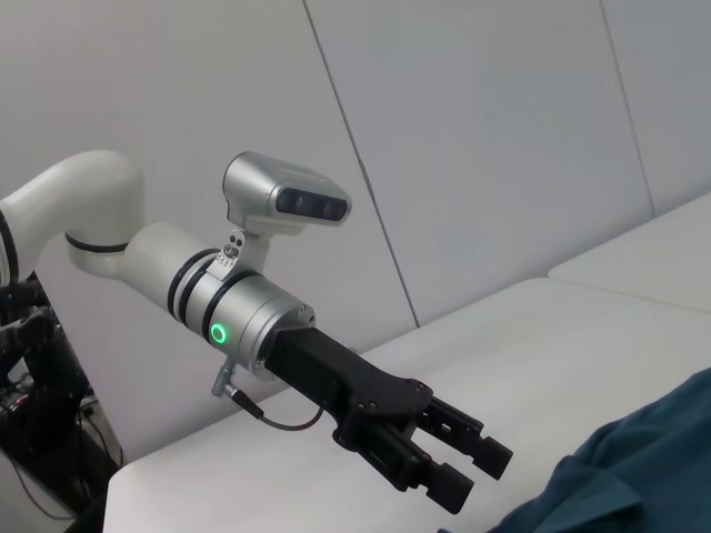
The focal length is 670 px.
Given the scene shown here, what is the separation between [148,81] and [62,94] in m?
0.089

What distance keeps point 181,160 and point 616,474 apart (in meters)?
0.564

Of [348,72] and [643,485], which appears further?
[348,72]

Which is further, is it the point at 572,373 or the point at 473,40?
the point at 473,40

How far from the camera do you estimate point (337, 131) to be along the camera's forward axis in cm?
82.3

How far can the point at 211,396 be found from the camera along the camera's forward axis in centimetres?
83.2

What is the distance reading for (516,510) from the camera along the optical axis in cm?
43.5

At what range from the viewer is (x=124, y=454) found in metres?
0.818

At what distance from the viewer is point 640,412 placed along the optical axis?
0.473 metres

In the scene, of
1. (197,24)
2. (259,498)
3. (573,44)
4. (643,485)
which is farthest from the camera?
(573,44)

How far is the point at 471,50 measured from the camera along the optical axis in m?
0.853

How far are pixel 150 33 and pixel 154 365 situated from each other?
0.380 metres

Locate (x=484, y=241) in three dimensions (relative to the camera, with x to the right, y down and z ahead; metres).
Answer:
(0.166, -0.037, 0.906)

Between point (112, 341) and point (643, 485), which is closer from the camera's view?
point (643, 485)

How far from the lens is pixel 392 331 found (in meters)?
0.890

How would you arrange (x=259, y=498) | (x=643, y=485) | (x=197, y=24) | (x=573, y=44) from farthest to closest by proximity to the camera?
(x=573, y=44), (x=197, y=24), (x=259, y=498), (x=643, y=485)

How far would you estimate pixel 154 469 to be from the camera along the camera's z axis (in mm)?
761

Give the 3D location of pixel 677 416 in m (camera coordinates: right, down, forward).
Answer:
(0.222, 0.104, 0.478)

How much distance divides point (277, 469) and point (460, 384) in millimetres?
199

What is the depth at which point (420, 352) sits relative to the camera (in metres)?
0.803

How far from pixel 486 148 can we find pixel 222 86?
34.3 cm

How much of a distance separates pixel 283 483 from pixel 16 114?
1.553 ft

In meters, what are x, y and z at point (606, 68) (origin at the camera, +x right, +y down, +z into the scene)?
(0.327, -0.269, 0.910)
